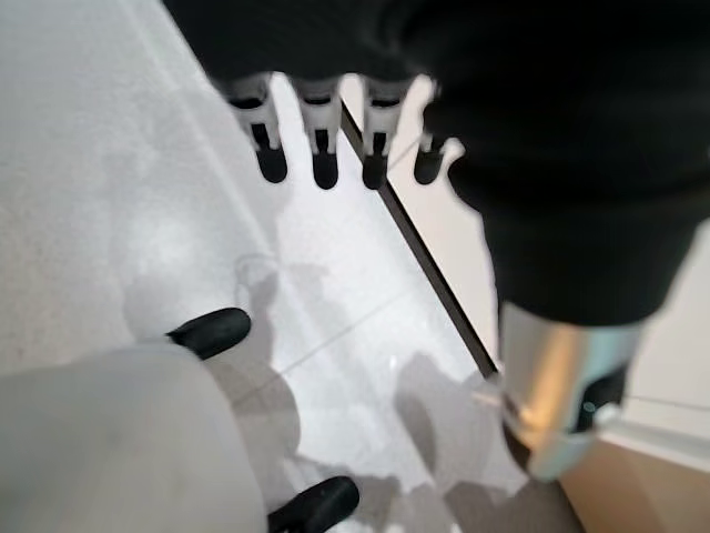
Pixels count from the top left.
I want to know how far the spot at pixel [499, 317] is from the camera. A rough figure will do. 9 centimeters
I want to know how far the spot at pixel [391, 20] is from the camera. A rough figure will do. 6 centimeters
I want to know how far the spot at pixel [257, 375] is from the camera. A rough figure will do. 61 centimeters
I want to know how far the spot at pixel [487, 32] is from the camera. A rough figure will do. 5 centimeters
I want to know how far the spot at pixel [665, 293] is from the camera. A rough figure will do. 7 centimeters
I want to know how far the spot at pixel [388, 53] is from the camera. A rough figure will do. 7 centimeters
